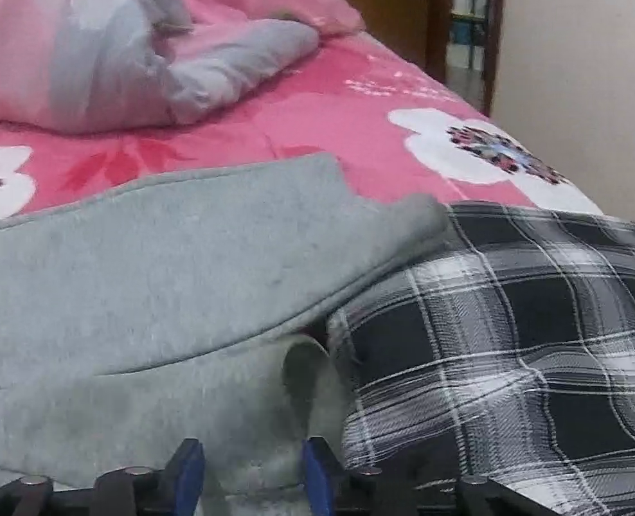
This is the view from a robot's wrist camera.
<question>Where along the depth axis is the spot at (x=544, y=80), counting from the camera?</question>
<answer>Depth: 145.0 cm.</answer>
<question>What's the depth of the spot at (x=478, y=193) in this frame?</question>
<answer>38.4 cm.</answer>
<question>I'm trying to figure out if the spot at (x=502, y=149) or the spot at (x=30, y=498) is closer to the camera. Which?</question>
<answer>the spot at (x=30, y=498)</answer>
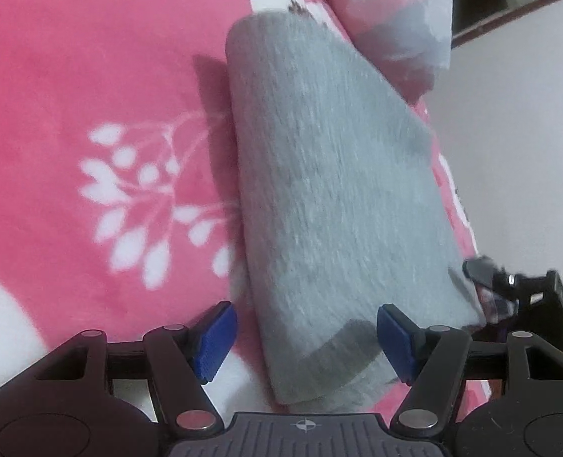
<question>Where along the depth axis is the spot at (x=555, y=96), counting from the camera?</question>
<answer>Depth: 135.6 cm.</answer>
<question>What's the depth of the spot at (x=87, y=160) in this frame?</question>
<answer>13.1 cm.</answer>
<question>I'm trying to figure out if the spot at (x=91, y=352) or the spot at (x=47, y=179) is closer to the camera. Which?</question>
<answer>the spot at (x=91, y=352)</answer>
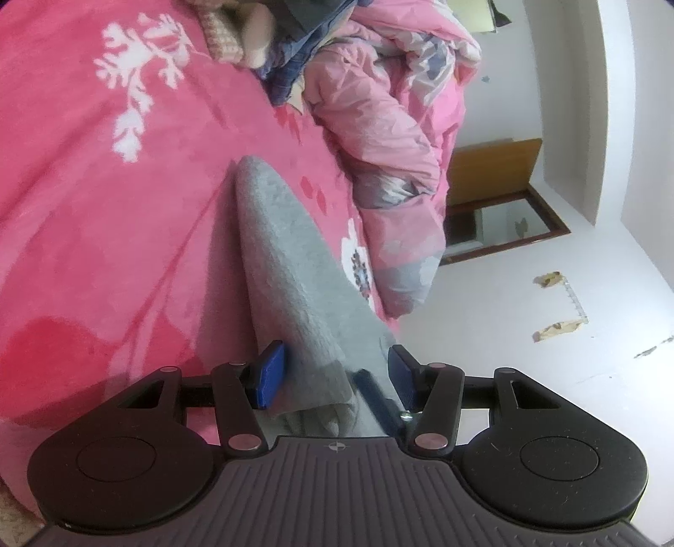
<question>Where along the depth axis is the spot at (x=187, y=142), counting from the camera?</question>
<answer>Depth: 17.5 cm.</answer>
<question>What's the depth of the spot at (x=241, y=206) in this frame?</question>
<answer>20.5 cm.</answer>
<question>I'm trying to figure out if the spot at (x=525, y=327) or the spot at (x=499, y=162) is closer to the camera. Which?</question>
<answer>the spot at (x=525, y=327)</answer>
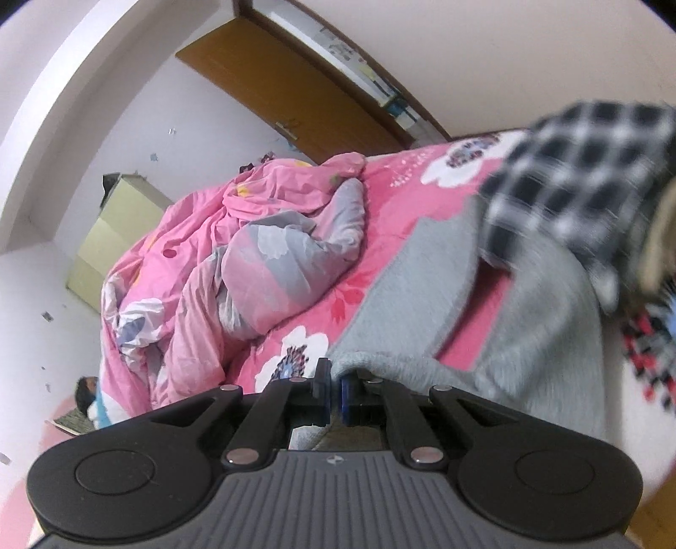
<question>Where along the depth axis is the spot at (x=266, y=122), counting from the camera?</question>
<answer>Depth: 205.0 cm.</answer>
<question>What's the depth of the spot at (x=96, y=103) in this frame?</question>
<answer>173.9 cm.</answer>
<question>I'm trying to figure out if the spot at (x=350, y=234) or the spot at (x=404, y=68) is closer to the camera. Which?</question>
<answer>the spot at (x=350, y=234)</answer>
